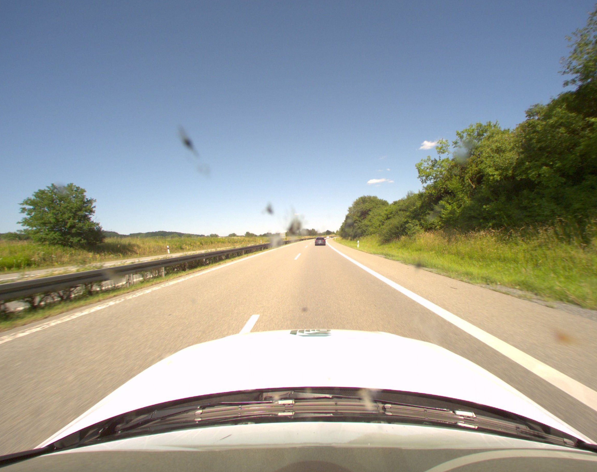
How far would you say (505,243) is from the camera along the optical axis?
12394mm

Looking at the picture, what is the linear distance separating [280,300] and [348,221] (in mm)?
63067

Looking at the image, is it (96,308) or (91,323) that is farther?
(96,308)

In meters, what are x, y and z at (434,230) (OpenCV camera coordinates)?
(11.80, -0.47, 21.19)

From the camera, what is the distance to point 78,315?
16.8ft

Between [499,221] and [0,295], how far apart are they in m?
18.7

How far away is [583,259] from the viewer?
8.21m

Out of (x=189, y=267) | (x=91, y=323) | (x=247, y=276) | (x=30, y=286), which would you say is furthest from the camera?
(x=189, y=267)

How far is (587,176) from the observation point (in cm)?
954

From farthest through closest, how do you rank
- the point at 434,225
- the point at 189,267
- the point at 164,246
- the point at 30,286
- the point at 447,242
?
the point at 164,246, the point at 434,225, the point at 447,242, the point at 189,267, the point at 30,286

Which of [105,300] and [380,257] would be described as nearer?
[105,300]

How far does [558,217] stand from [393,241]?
60.1 ft

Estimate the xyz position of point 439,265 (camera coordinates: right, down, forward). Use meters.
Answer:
(6.54, 1.36, 11.33)

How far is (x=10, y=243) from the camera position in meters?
24.9

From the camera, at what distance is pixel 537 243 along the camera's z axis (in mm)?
10289

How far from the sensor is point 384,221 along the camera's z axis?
126 feet

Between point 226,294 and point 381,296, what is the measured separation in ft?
13.3

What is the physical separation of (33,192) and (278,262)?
2838cm

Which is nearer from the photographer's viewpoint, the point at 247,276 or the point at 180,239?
the point at 247,276

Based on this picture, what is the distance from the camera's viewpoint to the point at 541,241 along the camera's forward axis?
1049 centimetres

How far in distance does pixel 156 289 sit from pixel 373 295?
20.3 ft

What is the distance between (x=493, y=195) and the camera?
1355 centimetres

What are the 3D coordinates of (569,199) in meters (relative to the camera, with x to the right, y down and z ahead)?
(11.31, -1.51, 10.00)
